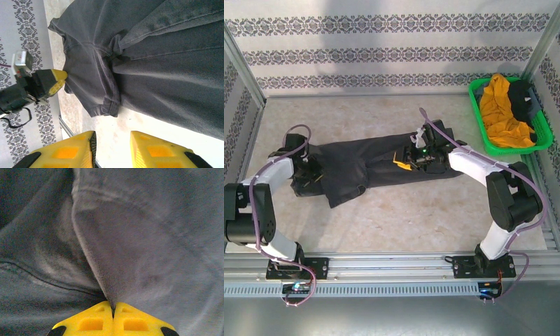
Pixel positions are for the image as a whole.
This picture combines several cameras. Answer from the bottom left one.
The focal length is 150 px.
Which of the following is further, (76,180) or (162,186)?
(162,186)

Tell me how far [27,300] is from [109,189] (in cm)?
9.8

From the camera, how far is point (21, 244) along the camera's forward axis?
0.315 ft

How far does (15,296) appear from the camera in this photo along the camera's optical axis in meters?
0.102

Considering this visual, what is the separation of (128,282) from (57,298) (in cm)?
5.8

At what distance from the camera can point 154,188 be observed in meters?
0.124

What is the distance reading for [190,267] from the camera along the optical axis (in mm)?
158

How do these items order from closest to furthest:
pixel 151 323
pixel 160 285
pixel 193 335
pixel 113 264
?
1. pixel 151 323
2. pixel 113 264
3. pixel 160 285
4. pixel 193 335

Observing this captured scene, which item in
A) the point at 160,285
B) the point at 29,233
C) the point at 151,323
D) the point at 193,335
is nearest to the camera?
the point at 151,323

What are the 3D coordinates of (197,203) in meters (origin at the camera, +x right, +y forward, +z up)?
(0.081, 0.144, 0.046)

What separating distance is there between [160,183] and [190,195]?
0.036 meters

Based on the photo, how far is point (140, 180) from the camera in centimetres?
11.8

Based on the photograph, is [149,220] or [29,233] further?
[149,220]

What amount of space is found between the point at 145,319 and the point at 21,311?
0.088m

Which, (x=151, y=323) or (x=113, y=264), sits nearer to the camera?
(x=151, y=323)

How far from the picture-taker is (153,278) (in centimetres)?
14.0

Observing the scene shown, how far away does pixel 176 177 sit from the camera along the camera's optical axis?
13.1cm

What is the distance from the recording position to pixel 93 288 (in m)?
0.122

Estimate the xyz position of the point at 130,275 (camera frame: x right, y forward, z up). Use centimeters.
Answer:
(1.5, 12.7, -2.0)

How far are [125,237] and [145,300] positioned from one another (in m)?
0.064

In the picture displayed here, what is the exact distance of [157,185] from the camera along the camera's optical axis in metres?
0.125

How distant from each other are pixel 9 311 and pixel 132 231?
10.6 centimetres

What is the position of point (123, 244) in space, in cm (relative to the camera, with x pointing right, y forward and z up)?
(0.9, 12.2, 0.6)
